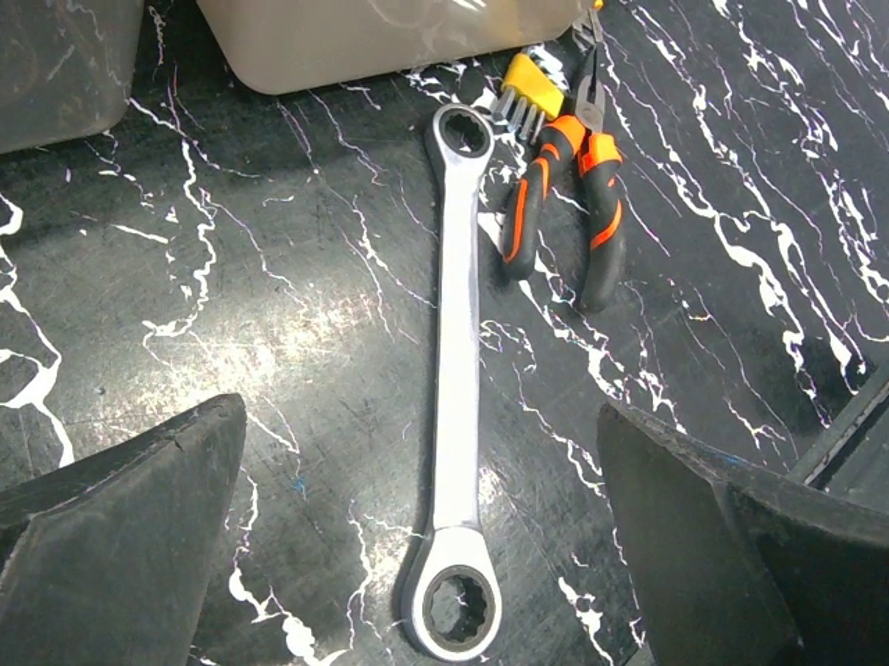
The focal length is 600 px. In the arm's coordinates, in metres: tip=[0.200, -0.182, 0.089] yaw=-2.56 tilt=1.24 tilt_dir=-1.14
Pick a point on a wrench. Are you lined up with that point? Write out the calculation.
Wrench: at (453, 551)
Where the gripper would land if it went straight down: (330, 452)
Gap right in the picture ≈ 0.044 m
Gap up in the picture ≈ -0.035 m
Picture right, in the arm's axes = (cos(yaw), sin(yaw)) = (cos(-2.56), sin(-2.56)) = (-0.836, -0.549)
Picture up, in the arm's axes = (-sin(yaw), cos(yaw)) = (0.549, -0.836)
Move = gap right × picture right + gap up × picture up = 0.044 × (-0.836, -0.549) + (-0.035) × (0.549, -0.836) = (-0.056, 0.005) m
New position = tip + move = (0.200, -0.182) + (-0.056, 0.005) = (0.144, -0.177) m
Distance to move = √((-0.056)² + 0.005²) = 0.056 m
Lined up (within 0.02 m)? 0.056 ≥ 0.02, so no
